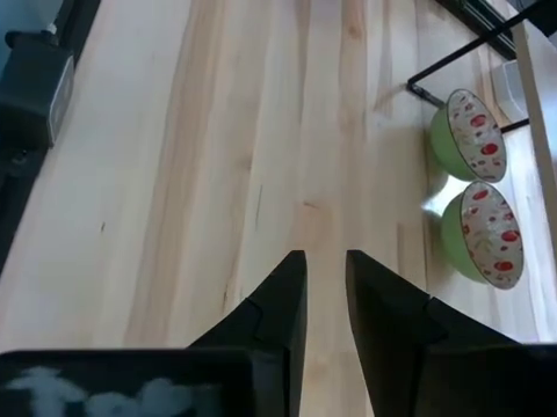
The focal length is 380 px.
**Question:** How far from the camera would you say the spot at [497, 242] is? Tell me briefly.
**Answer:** 43.4 cm, roughly.

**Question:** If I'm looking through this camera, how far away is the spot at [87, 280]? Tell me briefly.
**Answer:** Roughly 23.3 cm.

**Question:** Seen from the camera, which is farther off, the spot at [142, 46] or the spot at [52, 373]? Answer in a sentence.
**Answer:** It would be the spot at [142, 46].

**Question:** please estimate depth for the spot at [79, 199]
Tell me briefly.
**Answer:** Around 24.2 cm.

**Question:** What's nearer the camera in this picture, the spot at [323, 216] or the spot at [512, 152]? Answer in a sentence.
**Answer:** That's the spot at [323, 216].

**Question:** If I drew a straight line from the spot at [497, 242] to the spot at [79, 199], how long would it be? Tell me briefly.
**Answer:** About 43.2 cm.

